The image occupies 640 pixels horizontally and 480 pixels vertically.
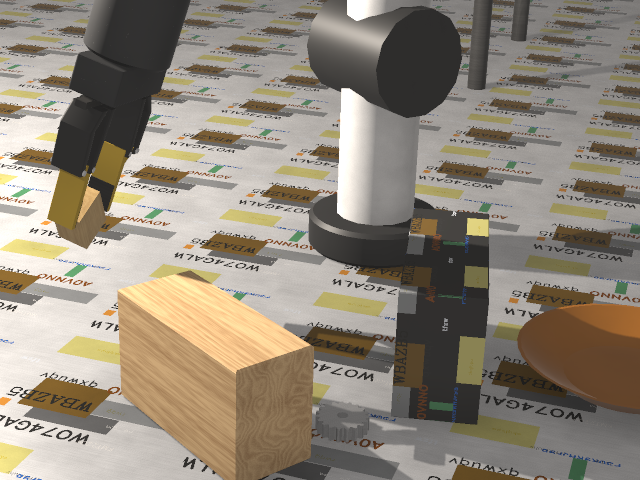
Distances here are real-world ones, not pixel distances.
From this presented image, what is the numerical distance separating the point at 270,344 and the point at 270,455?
76 millimetres

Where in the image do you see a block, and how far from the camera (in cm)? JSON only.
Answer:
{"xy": [216, 375], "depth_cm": 74.5}

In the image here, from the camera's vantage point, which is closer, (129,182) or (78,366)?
(78,366)

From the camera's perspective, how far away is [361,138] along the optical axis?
42.80 inches

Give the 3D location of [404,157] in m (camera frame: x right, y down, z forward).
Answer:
(0.081, -0.079, 1.099)

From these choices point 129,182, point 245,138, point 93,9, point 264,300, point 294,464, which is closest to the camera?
point 294,464

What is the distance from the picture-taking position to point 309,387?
30.35 inches

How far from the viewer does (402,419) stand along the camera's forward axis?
2.783 ft

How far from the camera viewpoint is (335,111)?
1616mm

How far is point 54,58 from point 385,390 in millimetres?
1158

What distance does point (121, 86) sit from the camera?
0.87 meters

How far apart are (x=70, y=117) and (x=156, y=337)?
0.643ft

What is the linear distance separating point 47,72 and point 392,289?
91.4 cm

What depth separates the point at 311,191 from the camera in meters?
1.30

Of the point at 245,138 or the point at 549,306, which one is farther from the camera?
the point at 245,138

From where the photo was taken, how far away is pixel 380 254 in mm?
1098

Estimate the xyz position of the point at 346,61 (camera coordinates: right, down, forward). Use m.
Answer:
(0.025, -0.165, 1.057)

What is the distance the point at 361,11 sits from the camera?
3.442 feet

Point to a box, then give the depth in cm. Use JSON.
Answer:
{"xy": [442, 317], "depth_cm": 81.5}
